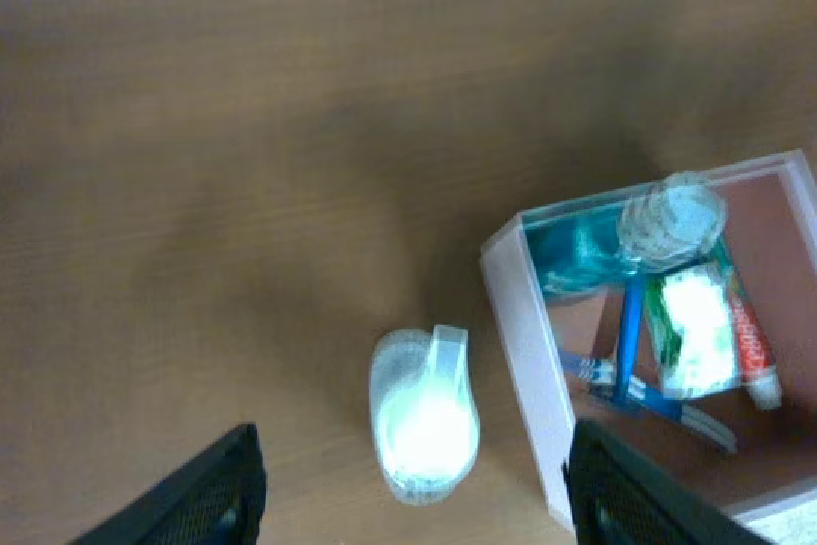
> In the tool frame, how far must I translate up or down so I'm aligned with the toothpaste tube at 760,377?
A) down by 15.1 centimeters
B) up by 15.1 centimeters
A
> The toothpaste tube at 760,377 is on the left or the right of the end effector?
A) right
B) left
A
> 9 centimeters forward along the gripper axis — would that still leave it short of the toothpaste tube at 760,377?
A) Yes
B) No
A
